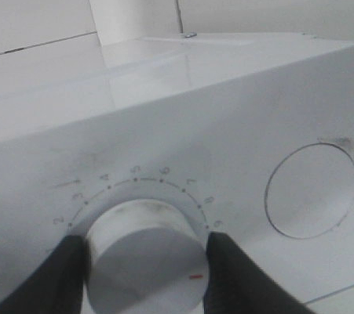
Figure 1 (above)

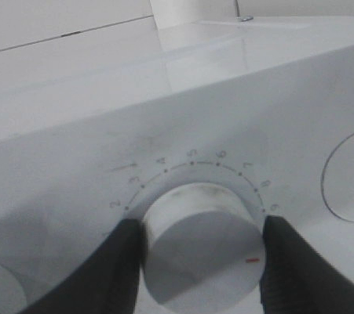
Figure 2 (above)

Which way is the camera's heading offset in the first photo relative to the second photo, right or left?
right
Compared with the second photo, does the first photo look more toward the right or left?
right
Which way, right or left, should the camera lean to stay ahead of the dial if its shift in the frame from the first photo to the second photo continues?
right
